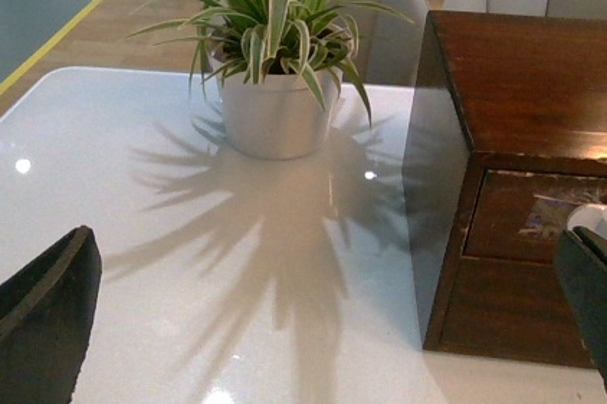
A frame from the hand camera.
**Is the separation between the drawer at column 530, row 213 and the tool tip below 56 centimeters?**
yes

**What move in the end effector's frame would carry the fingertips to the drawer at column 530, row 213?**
right: 16.7 centimeters, then down: 17.4 centimeters, then forward: 22.7 centimeters

